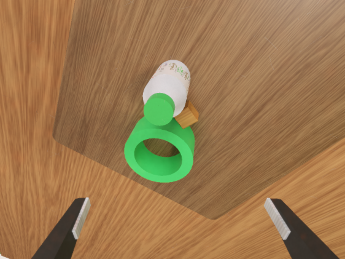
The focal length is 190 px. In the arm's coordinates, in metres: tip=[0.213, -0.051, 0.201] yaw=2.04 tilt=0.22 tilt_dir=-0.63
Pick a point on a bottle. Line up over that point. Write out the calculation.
Bottle: pixel (166, 92)
Where the gripper would land: (195, 78)
Offset right in the picture ≈ -0.026 m
Offset up in the picture ≈ 0.013 m (as if seen from straight overhead; perspective puts the point's pixel below the landing spot)
Picture right, in the arm's axes = (cos(yaw), sin(yaw)) = (cos(2.04), sin(2.04)) = (-0.452, 0.892)
Picture up, in the arm's axes = (-sin(yaw), cos(yaw)) = (-0.892, -0.452)
Move = offset right · picture right + offset up · picture up = -0.026 · (-0.452, 0.892) + 0.013 · (-0.892, -0.452) = (0.000, -0.029) m
New position = tip + move = (0.213, -0.051) + (0.000, -0.029) = (0.213, -0.080) m
Distance to move = √(0.000² + (-0.029)²) = 0.029 m
Lined up before the move (within 0.02 m)? 0.029 ≥ 0.02, so no
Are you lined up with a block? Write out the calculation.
Block: pixel (187, 115)
Where the gripper would land: (195, 78)
Offset right in the picture ≈ -0.005 m
Offset up in the picture ≈ -0.043 m
Picture right, in the arm's axes = (cos(yaw), sin(yaw)) = (cos(2.04), sin(2.04)) = (-0.452, 0.892)
Picture up, in the arm's axes = (-sin(yaw), cos(yaw)) = (-0.892, -0.452)
Move = offset right · picture right + offset up · picture up = -0.005 · (-0.452, 0.892) + (-0.043) · (-0.892, -0.452) = (0.041, 0.015) m
New position = tip + move = (0.213, -0.051) + (0.041, 0.015) = (0.254, -0.036) m
Distance to move = √(0.041² + 0.015²) = 0.044 m
Lined up (within 0.02 m)? 0.044 ≥ 0.02, so no
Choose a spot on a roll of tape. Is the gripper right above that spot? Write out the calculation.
Roll of tape: pixel (156, 163)
Where the gripper would land: (195, 78)
Offset right in the picture ≈ -0.051 m
Offset up in the picture ≈ -0.147 m
Picture right, in the arm's axes = (cos(yaw), sin(yaw)) = (cos(2.04), sin(2.04)) = (-0.452, 0.892)
Picture up, in the arm's axes = (-sin(yaw), cos(yaw)) = (-0.892, -0.452)
Move = offset right · picture right + offset up · picture up = -0.051 · (-0.452, 0.892) + (-0.147) · (-0.892, -0.452) = (0.154, 0.021) m
New position = tip + move = (0.213, -0.051) + (0.154, 0.021) = (0.367, -0.030) m
Distance to move = √(0.154² + 0.021²) = 0.155 m
Lined up (within 0.02 m)? 0.155 ≥ 0.02, so no
